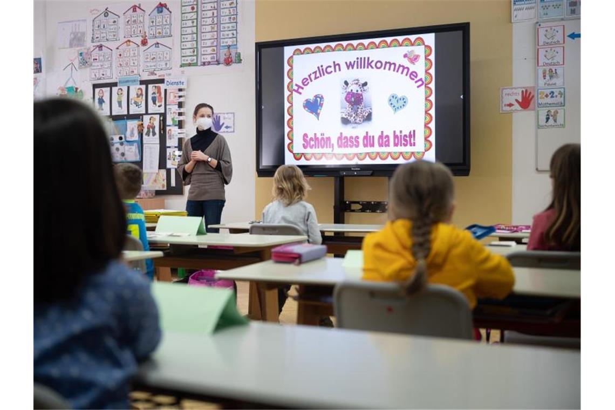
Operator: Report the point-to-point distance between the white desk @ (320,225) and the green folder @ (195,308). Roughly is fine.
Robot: My estimate is 2.8m.
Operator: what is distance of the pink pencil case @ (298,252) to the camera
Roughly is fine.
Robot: Its depth is about 3.2m.
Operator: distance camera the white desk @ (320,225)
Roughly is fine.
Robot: About 5.1m.
